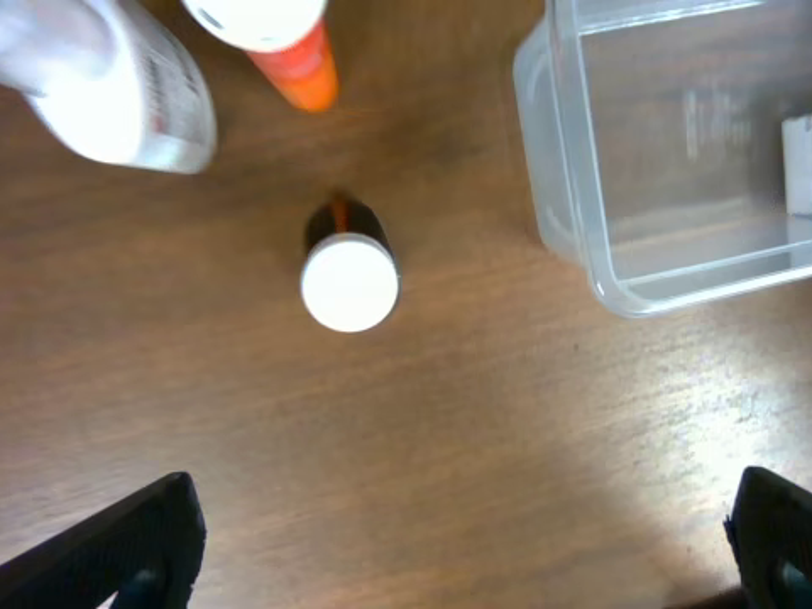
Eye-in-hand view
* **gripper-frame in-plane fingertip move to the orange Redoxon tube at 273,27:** left by 4.8cm; up by 7.4cm
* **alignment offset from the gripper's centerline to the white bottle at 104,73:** left by 10.4cm; up by 6.3cm
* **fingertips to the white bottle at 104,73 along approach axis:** 9.7cm
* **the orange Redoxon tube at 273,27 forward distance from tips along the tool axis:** 7.8cm
